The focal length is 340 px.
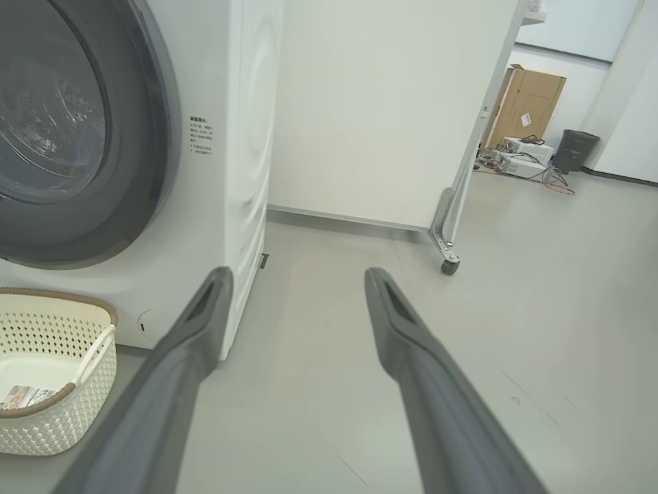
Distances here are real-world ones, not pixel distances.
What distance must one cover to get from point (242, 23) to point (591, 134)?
131.95 inches

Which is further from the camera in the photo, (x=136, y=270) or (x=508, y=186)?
(x=508, y=186)

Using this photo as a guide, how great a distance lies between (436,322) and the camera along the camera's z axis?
0.911m

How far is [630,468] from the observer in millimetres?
624

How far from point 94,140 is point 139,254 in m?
0.177

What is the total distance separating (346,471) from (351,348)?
0.283 meters

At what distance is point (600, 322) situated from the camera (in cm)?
105.4

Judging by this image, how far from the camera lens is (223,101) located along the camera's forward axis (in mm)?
412

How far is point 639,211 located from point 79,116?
116.12 inches

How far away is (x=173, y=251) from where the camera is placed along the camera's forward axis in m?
0.502

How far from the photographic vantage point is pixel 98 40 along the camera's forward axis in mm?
353

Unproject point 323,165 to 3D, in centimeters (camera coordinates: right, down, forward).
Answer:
(-2.2, -26.7, 111.6)

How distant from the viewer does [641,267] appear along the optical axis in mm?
1498

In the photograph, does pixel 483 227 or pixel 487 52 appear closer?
pixel 487 52

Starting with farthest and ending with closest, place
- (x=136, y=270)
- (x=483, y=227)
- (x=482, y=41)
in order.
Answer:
(x=483, y=227)
(x=482, y=41)
(x=136, y=270)

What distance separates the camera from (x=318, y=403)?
0.621 meters

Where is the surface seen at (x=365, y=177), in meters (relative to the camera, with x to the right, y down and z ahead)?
(0.117, -0.228, 1.140)

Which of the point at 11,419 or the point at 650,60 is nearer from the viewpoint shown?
the point at 11,419

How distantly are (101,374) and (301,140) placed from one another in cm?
85.4

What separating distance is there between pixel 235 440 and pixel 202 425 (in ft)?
0.209

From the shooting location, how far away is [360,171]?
3.707ft

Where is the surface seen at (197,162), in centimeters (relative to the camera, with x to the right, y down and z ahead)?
(-17.7, -11.5, 44.1)

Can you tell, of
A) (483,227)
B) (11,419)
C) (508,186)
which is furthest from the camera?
(508,186)
